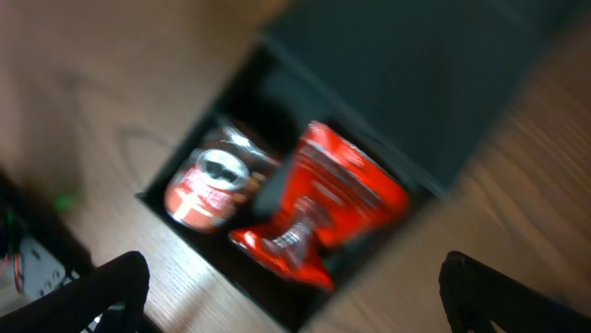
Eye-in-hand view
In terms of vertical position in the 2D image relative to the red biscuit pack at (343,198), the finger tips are further down.
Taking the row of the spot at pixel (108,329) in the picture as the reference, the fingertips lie above it.
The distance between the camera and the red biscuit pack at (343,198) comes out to 0.284 metres.
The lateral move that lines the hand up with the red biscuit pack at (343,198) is 0.047 metres right.
